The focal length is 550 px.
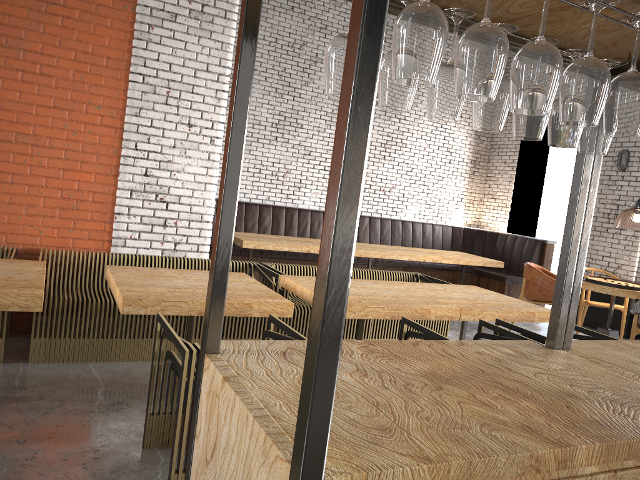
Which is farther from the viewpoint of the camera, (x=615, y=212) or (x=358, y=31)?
(x=615, y=212)

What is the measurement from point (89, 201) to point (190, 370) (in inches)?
107

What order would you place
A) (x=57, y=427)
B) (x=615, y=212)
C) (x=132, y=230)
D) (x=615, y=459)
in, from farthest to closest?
(x=615, y=212) > (x=132, y=230) > (x=57, y=427) > (x=615, y=459)

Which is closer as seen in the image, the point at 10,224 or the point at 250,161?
the point at 10,224

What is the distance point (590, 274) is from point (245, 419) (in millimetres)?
8286

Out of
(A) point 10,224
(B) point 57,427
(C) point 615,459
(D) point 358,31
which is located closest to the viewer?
(D) point 358,31

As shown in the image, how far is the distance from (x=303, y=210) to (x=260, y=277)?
367 cm

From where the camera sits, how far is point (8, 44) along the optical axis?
4.18 meters

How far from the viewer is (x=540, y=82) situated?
1.10 m

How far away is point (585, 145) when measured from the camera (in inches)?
64.3

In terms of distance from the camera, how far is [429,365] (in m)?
1.47

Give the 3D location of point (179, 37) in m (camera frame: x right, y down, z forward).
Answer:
(-1.19, -1.61, 4.67)

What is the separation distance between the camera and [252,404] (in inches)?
41.7

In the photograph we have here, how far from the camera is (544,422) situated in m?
1.17

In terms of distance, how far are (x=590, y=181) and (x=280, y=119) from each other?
24.4ft

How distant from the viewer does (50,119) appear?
14.3ft

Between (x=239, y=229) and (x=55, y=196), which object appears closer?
(x=55, y=196)

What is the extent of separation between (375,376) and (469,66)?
728 mm

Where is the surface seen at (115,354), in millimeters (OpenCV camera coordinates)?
(-1516, 931, 4116)

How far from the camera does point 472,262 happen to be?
8.11 m

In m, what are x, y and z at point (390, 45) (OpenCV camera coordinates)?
(1.22, -3.17, 9.61)

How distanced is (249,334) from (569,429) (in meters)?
3.62

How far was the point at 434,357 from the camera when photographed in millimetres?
1557
